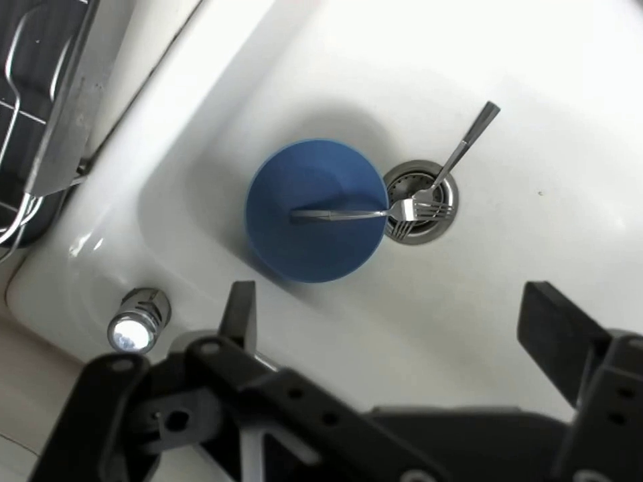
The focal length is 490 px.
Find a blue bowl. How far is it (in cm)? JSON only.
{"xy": [318, 176], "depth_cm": 62.2}
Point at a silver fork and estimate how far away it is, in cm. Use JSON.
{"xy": [408, 209], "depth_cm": 64.3}
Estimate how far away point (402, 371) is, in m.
0.660
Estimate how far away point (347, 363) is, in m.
0.572
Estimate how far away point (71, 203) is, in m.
0.429
